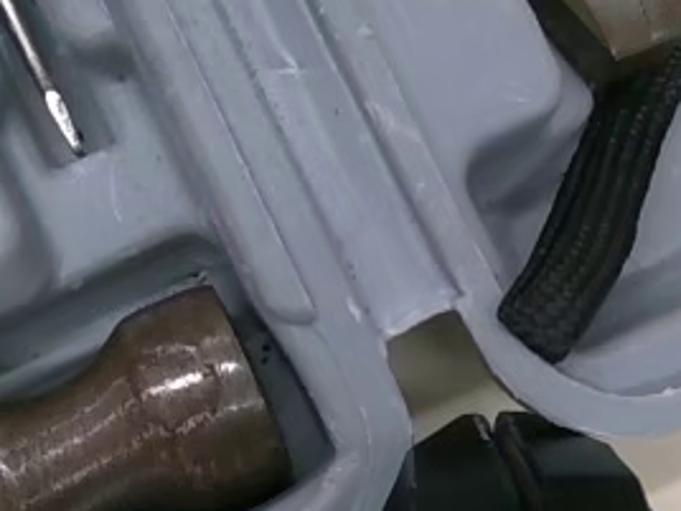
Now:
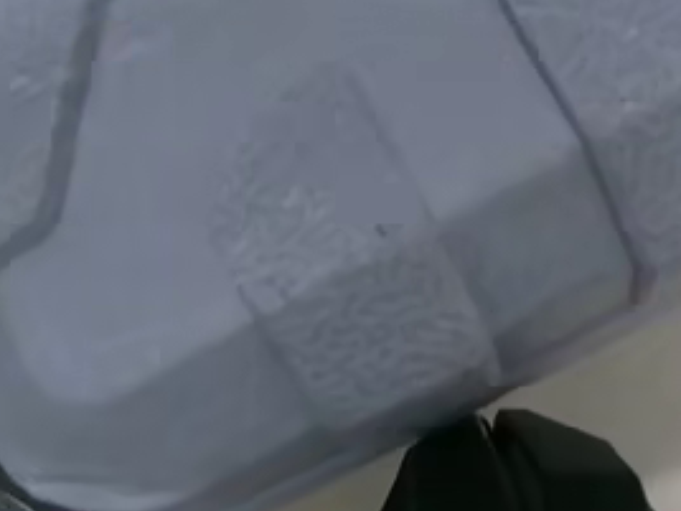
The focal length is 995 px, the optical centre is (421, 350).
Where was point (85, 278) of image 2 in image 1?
out of view
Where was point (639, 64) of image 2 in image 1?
out of view
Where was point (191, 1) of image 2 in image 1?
out of view
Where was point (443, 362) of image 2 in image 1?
out of view
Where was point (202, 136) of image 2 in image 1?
out of view
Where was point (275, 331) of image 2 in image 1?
out of view
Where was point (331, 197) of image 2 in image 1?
out of view
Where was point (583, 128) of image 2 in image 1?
out of view
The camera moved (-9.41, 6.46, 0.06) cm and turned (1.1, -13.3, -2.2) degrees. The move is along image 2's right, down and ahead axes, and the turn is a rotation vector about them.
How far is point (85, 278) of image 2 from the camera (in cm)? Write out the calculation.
In image 1: out of view, so can't triangulate
Depth ≈ 6.5 cm
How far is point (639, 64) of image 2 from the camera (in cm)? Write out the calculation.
In image 1: out of view, so can't triangulate
Depth ≈ 6.3 cm
